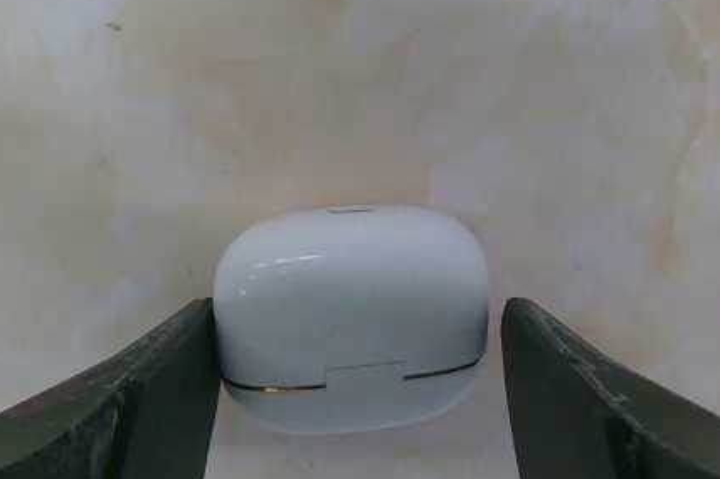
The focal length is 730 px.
**Question:** How far is the fingertip position from the white charging case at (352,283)? In cm, please. Reply in plain English.
**Answer:** The white charging case is located 1.5 centimeters from the end effector's fingertips.

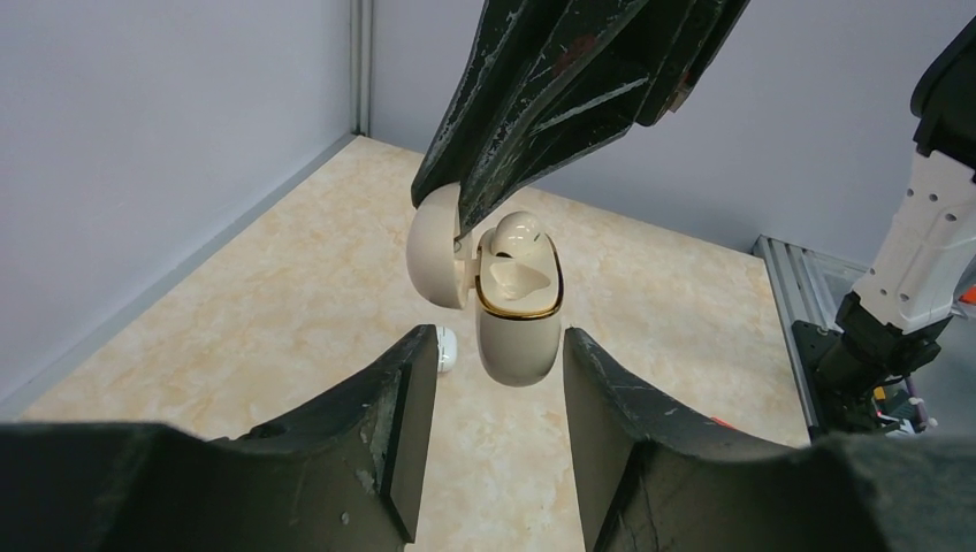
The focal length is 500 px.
**Question:** How far is the fingertip position from the white stemmed earbud at (519,238)? In cm, please. Reply in plain English.
**Answer:** The white stemmed earbud at (519,238) is located 3.3 centimeters from the end effector's fingertips.

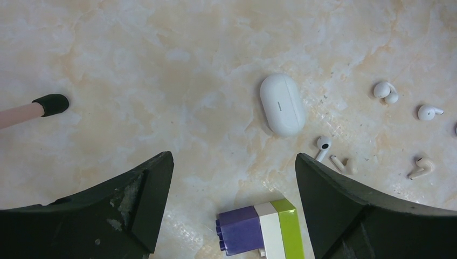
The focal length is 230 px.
**Question:** How far is the fingertip position from the cream charging case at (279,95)? In cm, please. Reply in plain English.
**Answer:** The cream charging case is located 11.2 centimeters from the end effector's fingertips.

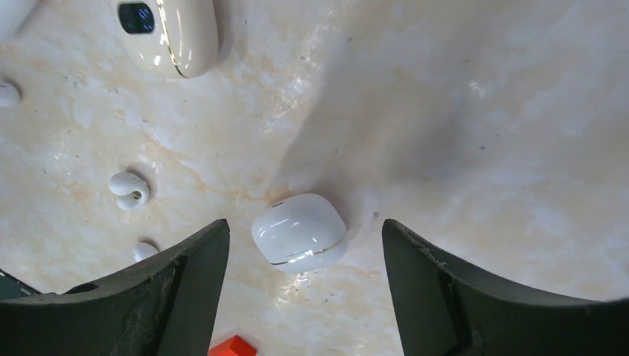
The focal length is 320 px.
**Question:** How far is the fingertip position from the white charging case at (297,229)? In cm, please. Reply in plain English.
**Answer:** The white charging case at (297,229) is located 2.9 centimeters from the end effector's fingertips.

